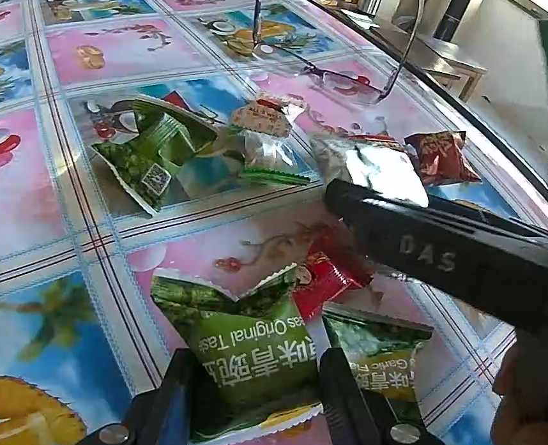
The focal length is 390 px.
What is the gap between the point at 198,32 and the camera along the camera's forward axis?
36.2cm

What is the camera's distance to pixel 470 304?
104 millimetres

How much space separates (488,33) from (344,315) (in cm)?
313.9

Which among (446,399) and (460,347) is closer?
(446,399)

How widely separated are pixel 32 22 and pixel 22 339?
1.195 feet

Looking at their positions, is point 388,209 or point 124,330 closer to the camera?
point 388,209

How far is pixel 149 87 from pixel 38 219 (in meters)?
0.142

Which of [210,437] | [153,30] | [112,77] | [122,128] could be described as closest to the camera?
[210,437]

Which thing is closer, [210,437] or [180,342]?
[210,437]

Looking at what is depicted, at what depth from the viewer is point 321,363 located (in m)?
0.105

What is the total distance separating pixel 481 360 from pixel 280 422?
138mm

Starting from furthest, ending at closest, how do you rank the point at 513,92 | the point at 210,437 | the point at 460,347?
the point at 513,92 > the point at 460,347 > the point at 210,437

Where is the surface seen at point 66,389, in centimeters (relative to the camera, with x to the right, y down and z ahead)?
(-8.0, 6.3, 12.5)

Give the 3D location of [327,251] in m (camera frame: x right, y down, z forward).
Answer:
(0.027, 0.015, 0.197)

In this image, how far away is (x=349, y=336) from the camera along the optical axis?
0.154 m

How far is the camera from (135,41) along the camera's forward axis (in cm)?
32.3

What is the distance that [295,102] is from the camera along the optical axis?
29.4 centimetres

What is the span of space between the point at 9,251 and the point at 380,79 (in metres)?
0.338

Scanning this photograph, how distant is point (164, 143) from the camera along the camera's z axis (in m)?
0.193

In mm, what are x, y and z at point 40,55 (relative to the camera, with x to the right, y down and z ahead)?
(-201, -152, 278)

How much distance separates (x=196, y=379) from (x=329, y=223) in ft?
0.451

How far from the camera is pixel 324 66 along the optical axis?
35.4 cm

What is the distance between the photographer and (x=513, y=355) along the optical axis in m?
0.126
